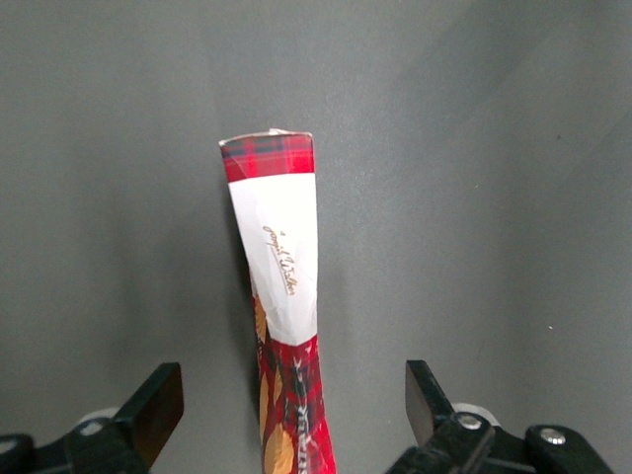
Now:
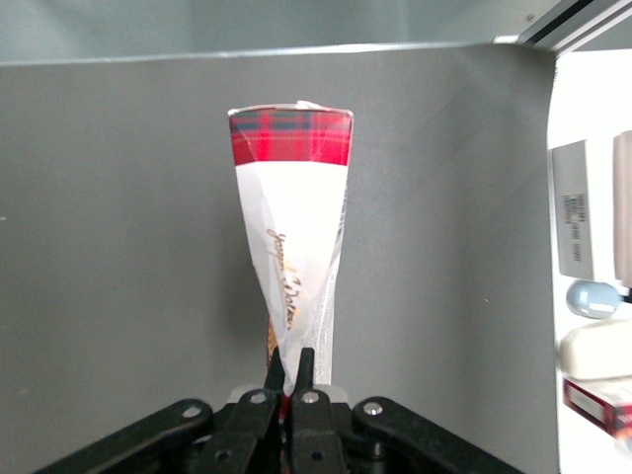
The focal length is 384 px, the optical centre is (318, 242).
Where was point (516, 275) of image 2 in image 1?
[602, 281]
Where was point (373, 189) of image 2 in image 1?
[364, 142]
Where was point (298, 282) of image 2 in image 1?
moved
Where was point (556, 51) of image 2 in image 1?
out of view
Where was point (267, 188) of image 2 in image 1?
moved
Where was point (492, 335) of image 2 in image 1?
[562, 380]
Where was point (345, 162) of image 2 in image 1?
moved
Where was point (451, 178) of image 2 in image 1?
[497, 121]
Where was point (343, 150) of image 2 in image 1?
moved
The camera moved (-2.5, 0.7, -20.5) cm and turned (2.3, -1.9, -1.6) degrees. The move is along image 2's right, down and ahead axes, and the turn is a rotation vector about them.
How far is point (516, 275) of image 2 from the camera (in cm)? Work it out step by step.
Same point in image 1: (602, 281)
Lens distortion: small
Corrected for the turn = (602, 281) rotated by (-2.3, 1.9, 1.6) degrees = (622, 306)
Parallax in x = 622 - 516 = 106 px
Pixels from centre = 622 - 318 = 304 px
Depth = (focal length * move right - pixels from centre * move ahead) / parallax = (384 * (-2.5) - 304 * (-20.5)) / 106 = (-960 - (-6232)) / 106 = 5272 / 106 = 49.7 cm
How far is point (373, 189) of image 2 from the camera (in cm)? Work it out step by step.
Same point in image 1: (364, 142)
Lens distortion: small
Corrected for the turn = (364, 142) rotated by (-2.3, 1.9, 1.6) degrees = (379, 159)
Parallax in y = 159 - 189 = -30 px
Pixels from centre = 159 - 242 = -83 px
Depth = (focal length * move down - pixels from centre * move ahead) / parallax = (384 * 0.7 - (-83) * (-20.5)) / (-30) = (268.8 - 1701.5) / (-30) = -1432.7 / (-30) = 47.8 cm
